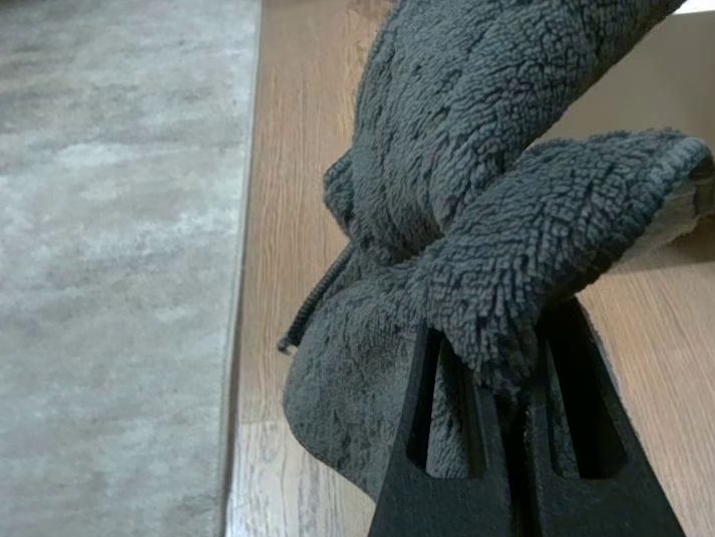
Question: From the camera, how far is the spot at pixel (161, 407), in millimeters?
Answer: 944 mm

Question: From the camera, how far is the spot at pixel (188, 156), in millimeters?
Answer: 1310 mm

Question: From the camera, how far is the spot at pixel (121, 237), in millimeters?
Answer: 1179 mm

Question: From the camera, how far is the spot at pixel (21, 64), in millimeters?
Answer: 1582 mm

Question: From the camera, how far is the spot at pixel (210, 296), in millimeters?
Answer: 1070 mm

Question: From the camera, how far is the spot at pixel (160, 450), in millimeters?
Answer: 899 mm

